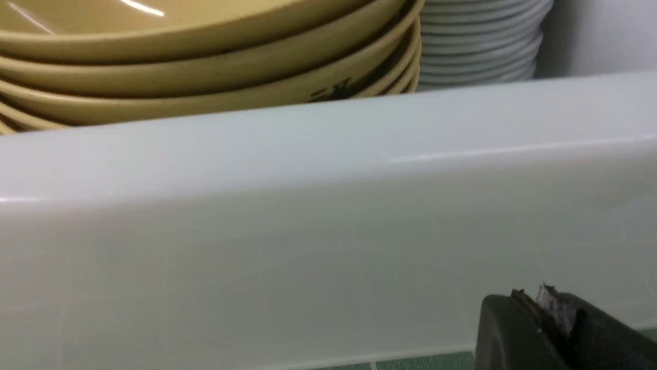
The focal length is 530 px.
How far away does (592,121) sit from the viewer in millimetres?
138

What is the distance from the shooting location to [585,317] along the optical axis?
9.9cm

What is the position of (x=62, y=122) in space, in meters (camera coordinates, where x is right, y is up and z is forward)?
(-0.100, 0.023, 0.200)

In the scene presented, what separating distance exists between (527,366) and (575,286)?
0.432 feet

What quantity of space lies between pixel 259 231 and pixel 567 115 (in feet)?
0.286

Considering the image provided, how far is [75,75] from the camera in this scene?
0.180 meters

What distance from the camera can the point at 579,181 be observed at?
0.466ft

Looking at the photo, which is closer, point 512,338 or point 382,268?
point 512,338

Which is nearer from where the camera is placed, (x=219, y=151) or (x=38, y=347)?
(x=219, y=151)

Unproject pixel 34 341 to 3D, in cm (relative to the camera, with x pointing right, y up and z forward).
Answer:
(-10.2, -5.4, 18.4)

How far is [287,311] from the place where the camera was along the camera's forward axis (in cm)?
18.8

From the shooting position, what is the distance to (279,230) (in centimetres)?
14.5

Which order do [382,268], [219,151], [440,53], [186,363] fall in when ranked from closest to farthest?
[219,151], [382,268], [186,363], [440,53]

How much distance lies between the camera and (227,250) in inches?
5.92

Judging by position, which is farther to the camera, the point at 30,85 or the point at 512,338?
the point at 30,85

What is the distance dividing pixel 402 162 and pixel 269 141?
0.035 meters

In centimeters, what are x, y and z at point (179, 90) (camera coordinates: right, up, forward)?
(-5.3, 3.3, 18.8)

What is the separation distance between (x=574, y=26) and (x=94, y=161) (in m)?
0.320

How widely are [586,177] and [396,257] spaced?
5.8 cm

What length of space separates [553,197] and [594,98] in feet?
0.093

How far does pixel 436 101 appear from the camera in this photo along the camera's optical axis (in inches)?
5.72

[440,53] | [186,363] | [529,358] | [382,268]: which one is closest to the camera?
[529,358]

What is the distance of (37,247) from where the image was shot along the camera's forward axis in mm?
140
